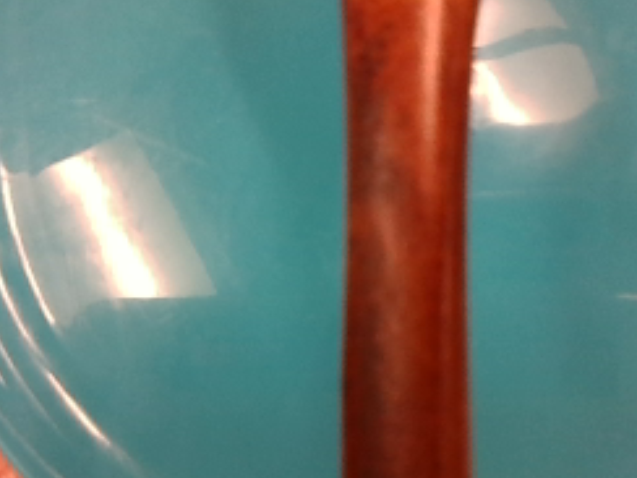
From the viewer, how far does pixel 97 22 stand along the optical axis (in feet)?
0.417

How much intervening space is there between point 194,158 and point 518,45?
0.053 meters

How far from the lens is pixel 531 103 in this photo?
123 millimetres

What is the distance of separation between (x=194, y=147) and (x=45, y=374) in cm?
4.3

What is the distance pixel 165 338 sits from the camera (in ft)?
0.418

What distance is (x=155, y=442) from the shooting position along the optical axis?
0.418 feet

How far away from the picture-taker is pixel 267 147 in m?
0.126

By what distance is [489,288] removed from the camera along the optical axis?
124mm

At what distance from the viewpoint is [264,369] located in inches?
4.98

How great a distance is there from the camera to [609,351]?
4.84 inches

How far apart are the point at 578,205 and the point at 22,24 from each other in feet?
0.298

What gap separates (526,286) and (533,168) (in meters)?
0.018

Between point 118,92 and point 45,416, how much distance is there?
0.052 meters

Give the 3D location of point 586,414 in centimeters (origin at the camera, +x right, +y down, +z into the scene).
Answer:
(4.1, 2.7, 12.3)

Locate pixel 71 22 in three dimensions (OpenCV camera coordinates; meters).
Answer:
(-0.039, -0.034, 0.127)

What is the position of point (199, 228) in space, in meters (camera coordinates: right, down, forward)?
(-0.019, -0.002, 0.127)

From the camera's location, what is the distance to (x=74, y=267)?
0.128m

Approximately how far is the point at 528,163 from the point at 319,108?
0.034 metres
